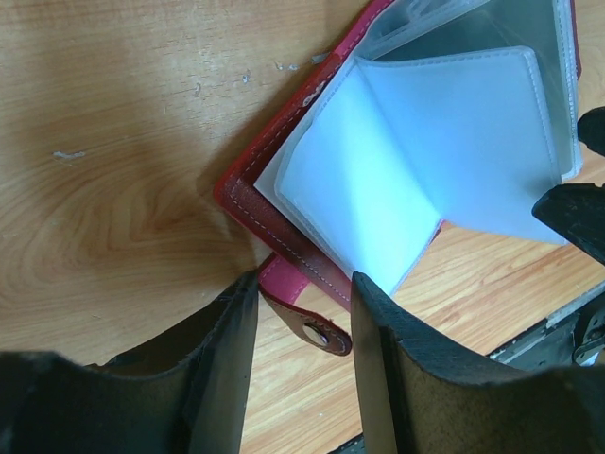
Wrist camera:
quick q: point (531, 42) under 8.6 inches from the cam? Yes
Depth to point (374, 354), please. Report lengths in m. ~0.09 meters
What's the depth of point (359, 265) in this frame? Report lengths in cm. ~15 centimeters
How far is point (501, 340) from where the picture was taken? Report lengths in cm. ~28 centimeters
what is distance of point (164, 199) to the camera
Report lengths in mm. ~123 millimeters
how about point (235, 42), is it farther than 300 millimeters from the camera No
